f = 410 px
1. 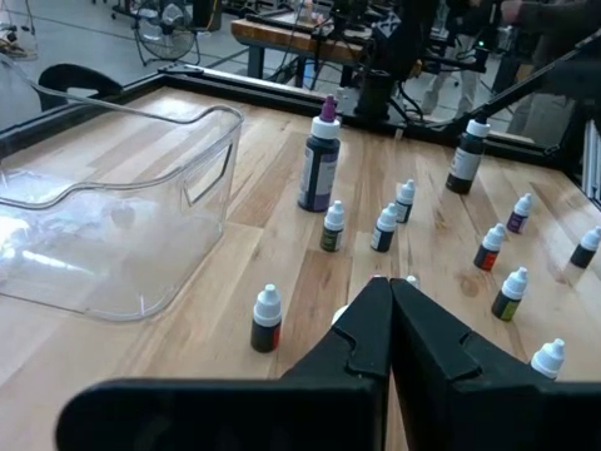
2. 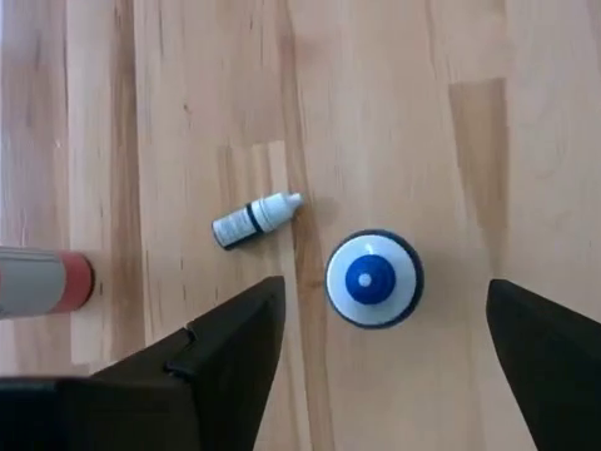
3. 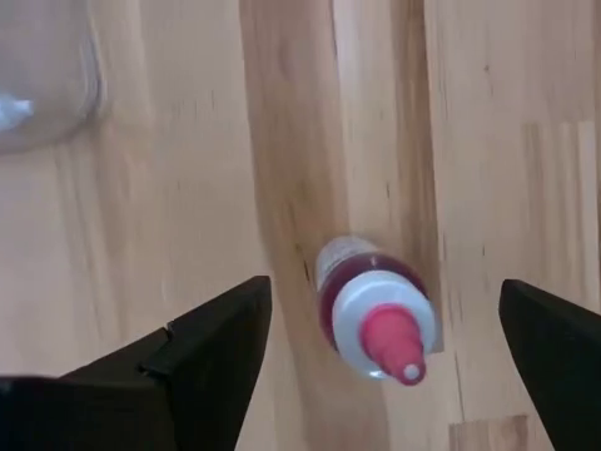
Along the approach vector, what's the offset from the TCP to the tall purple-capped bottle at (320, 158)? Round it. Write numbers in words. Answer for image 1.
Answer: Twelve inches.
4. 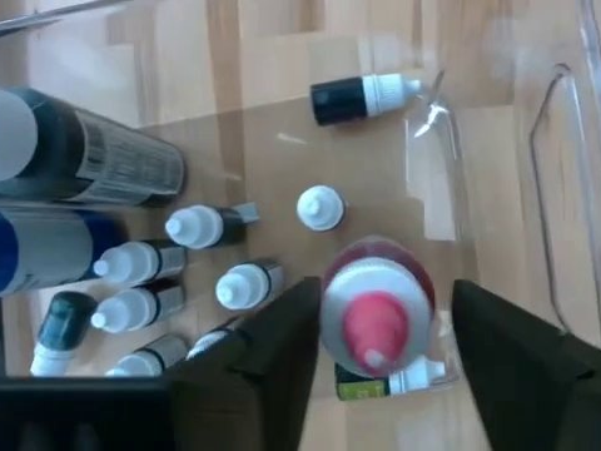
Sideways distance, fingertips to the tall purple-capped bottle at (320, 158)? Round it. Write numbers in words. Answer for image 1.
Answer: Left: two inches.
